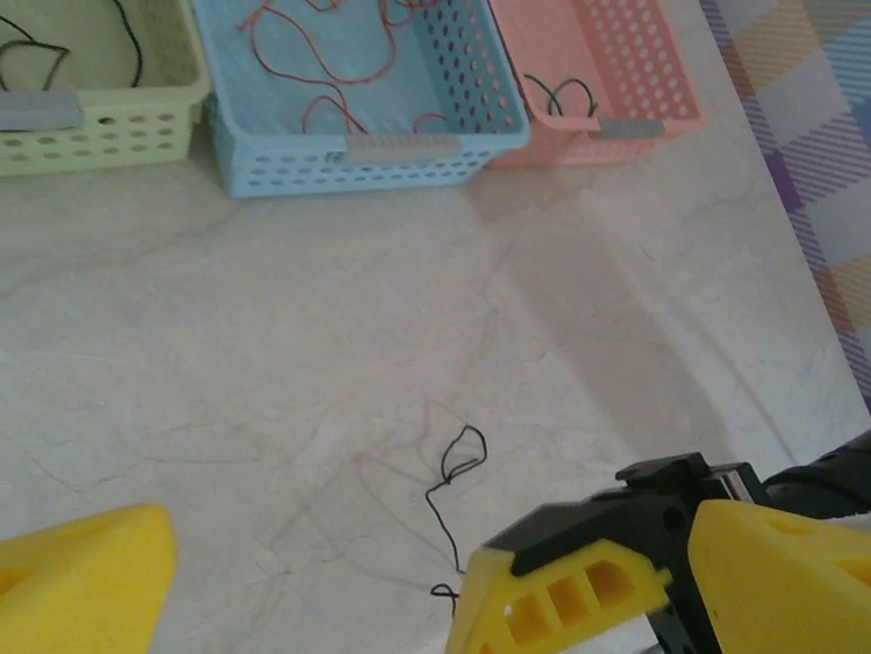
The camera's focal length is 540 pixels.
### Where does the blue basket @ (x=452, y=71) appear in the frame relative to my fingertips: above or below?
above

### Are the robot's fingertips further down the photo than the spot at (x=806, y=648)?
no

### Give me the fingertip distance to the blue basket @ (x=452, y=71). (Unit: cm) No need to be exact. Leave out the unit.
42

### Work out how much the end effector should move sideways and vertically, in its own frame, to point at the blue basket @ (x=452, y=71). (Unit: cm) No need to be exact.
2 to the right, then 7 up

